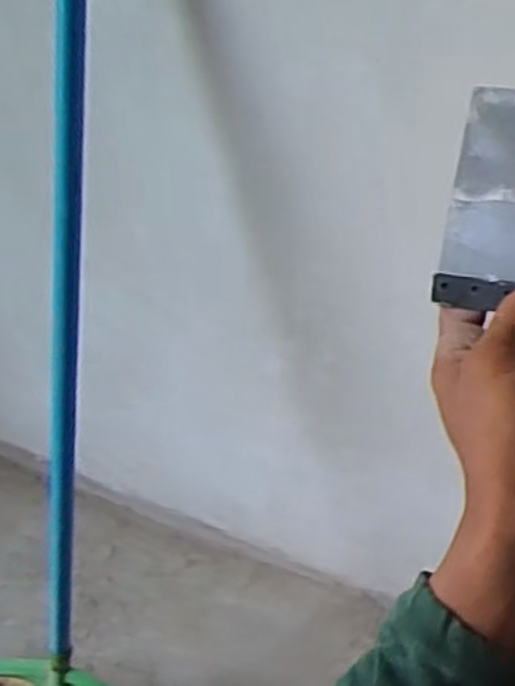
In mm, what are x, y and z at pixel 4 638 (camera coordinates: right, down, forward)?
(-273, 324, 939)

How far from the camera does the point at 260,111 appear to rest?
0.632m

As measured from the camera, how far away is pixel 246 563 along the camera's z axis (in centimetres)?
97.8

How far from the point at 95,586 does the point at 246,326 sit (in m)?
0.349

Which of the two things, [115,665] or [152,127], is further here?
[115,665]

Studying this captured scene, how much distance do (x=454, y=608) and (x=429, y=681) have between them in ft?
0.096

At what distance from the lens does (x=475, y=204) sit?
0.376m

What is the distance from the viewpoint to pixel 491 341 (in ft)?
1.079

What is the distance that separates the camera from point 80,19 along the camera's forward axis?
585mm

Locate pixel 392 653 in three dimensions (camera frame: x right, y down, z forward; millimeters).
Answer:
(54, 123, 325)

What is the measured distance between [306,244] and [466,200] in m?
0.307

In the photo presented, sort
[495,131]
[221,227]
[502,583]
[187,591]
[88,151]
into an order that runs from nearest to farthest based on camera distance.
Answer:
[502,583] < [495,131] < [88,151] < [221,227] < [187,591]

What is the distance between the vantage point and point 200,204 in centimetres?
80.0

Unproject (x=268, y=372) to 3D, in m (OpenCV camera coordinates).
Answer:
(0.015, 0.037, 1.045)

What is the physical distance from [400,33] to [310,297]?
0.757 ft

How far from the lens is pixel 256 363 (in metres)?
1.018

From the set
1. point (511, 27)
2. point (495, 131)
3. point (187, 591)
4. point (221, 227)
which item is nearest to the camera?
point (495, 131)

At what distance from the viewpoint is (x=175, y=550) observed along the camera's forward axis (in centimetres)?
105.7

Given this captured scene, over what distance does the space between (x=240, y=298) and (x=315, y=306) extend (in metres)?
0.219

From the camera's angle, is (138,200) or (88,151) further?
(138,200)

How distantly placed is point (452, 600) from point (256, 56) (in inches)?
16.66

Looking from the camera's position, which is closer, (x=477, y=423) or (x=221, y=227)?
(x=477, y=423)

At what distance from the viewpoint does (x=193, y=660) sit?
2.867ft
